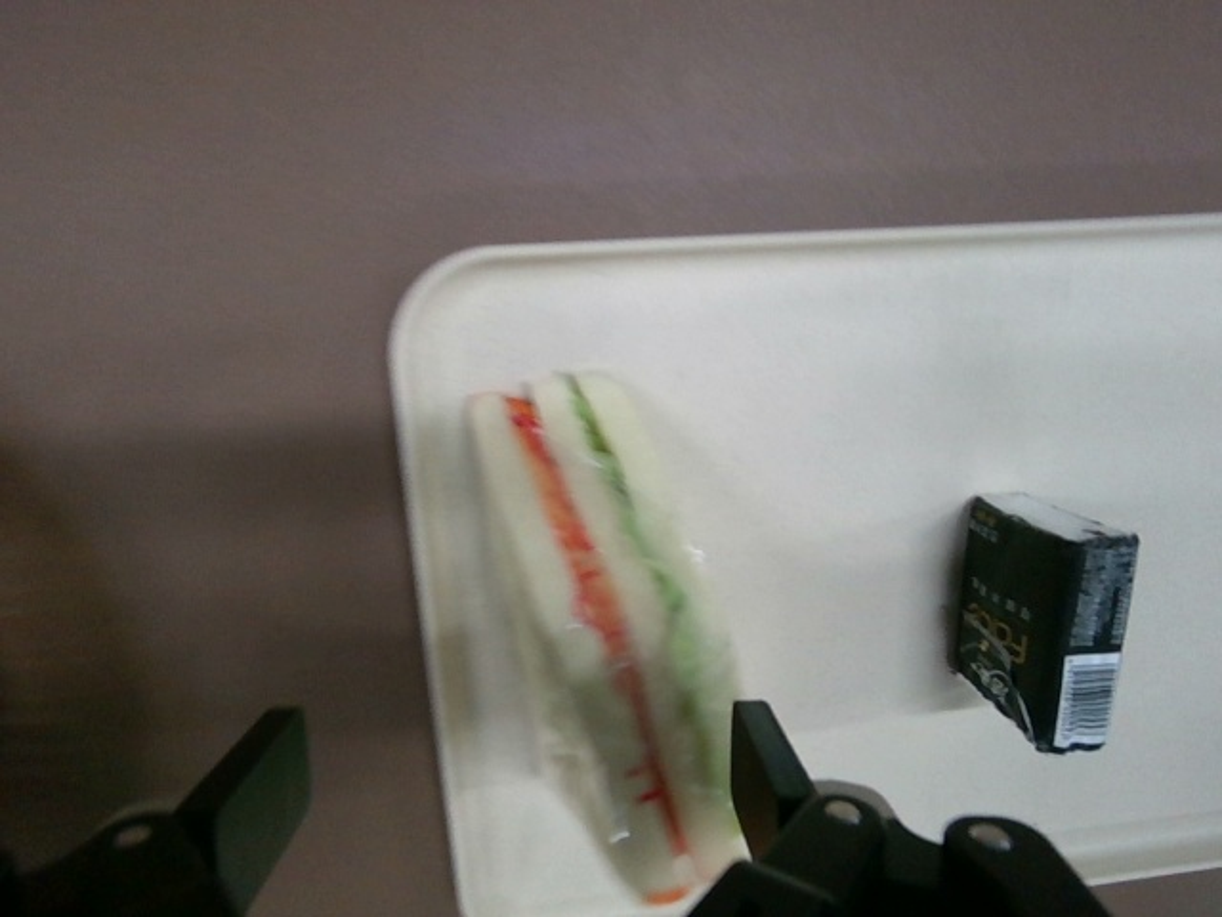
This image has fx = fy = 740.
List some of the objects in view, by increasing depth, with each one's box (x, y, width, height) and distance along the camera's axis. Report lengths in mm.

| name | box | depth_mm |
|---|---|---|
| wrapped sandwich | [470, 374, 271, 530] | 177 |
| small black box | [955, 493, 183, 260] | 232 |
| white tray | [390, 216, 832, 701] | 260 |

